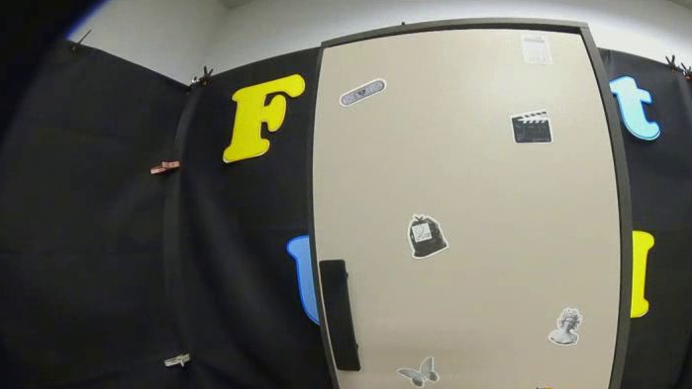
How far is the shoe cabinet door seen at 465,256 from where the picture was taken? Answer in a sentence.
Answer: It's about 31.7 cm away.
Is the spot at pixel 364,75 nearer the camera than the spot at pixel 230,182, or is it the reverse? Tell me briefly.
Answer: the spot at pixel 364,75
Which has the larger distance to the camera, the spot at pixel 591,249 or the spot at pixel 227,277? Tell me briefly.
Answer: the spot at pixel 227,277
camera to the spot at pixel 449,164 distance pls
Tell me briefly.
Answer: 34.0 cm.
